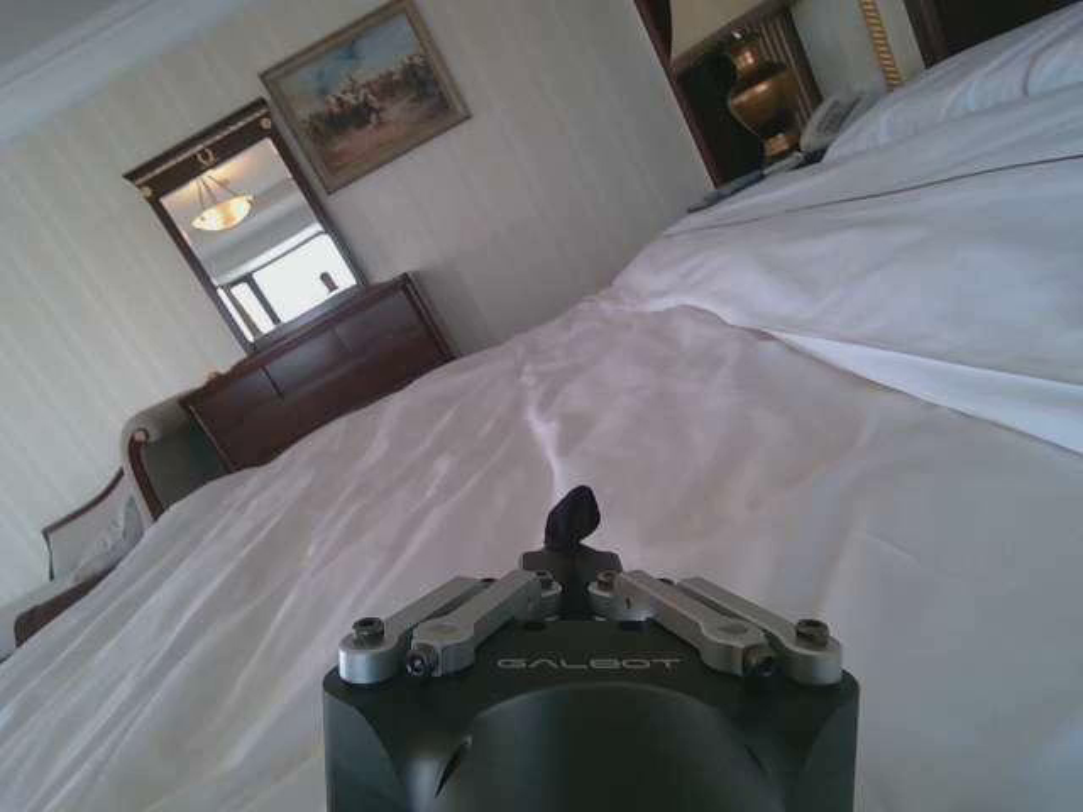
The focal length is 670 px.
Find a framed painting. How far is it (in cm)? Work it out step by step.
Position in the image: (366, 93)
Edges: (295, 133), (439, 54)
Apparent span = sqrt((439 - 295)^2 + (133 - 54)^2) = 164 px
True span: about 75.9 cm
Depth = focal length * true span / apparent span = 670 * 75.9 / 164 = 310.1 cm
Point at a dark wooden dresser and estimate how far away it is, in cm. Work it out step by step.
Position in the image: (378, 342)
Edges: (209, 434), (427, 310)
Apparent span = sqrt((427 - 209)^2 + (434 - 310)^2) = 251 px
True span: about 109.0 cm
Depth = focal length * true span / apparent span = 670 * 109.0 / 251 = 291.0 cm
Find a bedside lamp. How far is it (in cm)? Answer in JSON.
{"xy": [762, 100], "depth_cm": 202.8}
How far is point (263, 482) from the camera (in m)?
1.22
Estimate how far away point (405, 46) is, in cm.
301.8
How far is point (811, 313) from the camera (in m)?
0.54
